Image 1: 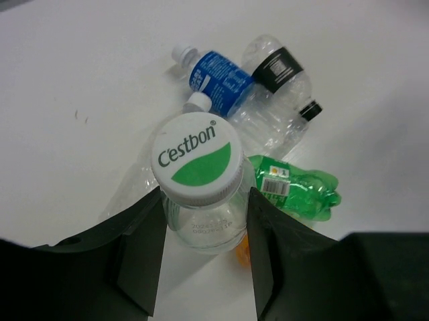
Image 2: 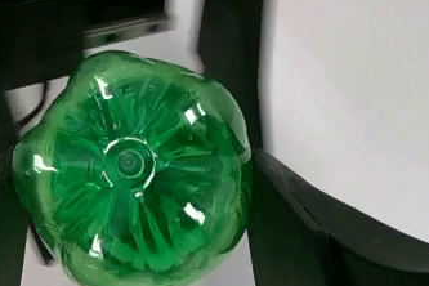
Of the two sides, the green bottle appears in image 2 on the left.
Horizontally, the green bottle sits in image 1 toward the right.
